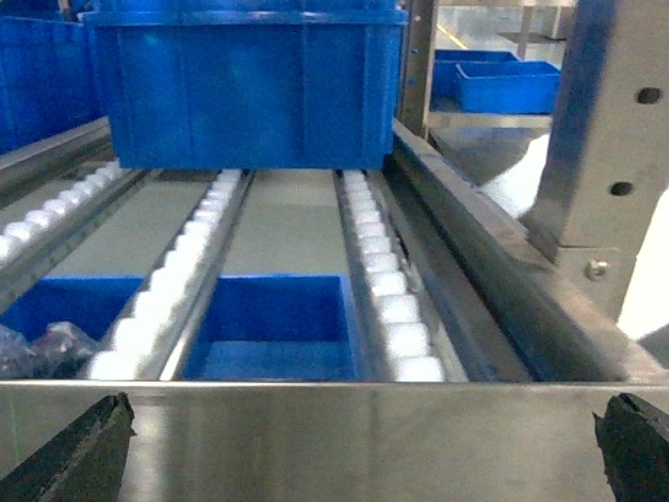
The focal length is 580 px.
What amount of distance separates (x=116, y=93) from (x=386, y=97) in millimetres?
303

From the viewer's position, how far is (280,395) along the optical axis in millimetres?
216

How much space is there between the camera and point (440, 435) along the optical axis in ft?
0.72

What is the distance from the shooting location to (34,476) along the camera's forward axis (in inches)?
2.91

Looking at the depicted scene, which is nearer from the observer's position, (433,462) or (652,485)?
(652,485)

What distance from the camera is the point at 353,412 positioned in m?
0.22

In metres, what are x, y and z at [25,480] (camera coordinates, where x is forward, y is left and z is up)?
(0.073, 0.040, -0.030)

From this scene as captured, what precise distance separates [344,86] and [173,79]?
18.8 centimetres

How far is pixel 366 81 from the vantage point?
2.128 ft

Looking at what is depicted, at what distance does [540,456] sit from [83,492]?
189 millimetres

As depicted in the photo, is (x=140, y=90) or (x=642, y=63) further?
(x=140, y=90)

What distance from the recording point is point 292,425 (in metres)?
0.22

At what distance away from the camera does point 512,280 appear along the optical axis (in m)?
0.34

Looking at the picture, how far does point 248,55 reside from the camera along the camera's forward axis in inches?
25.05

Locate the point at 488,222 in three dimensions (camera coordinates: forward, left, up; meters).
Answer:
(0.420, -0.109, 0.020)

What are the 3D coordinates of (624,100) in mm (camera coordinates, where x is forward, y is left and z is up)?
(292, -140, 73)

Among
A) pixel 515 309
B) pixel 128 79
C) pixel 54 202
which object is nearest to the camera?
pixel 515 309

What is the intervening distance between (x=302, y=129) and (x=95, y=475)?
1.998ft

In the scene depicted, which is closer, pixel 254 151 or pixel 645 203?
pixel 645 203

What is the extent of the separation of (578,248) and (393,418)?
175 mm

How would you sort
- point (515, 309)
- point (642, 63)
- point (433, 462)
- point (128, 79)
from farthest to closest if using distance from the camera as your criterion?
point (128, 79), point (515, 309), point (642, 63), point (433, 462)

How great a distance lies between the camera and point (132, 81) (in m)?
0.65

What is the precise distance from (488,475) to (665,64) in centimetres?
20.7
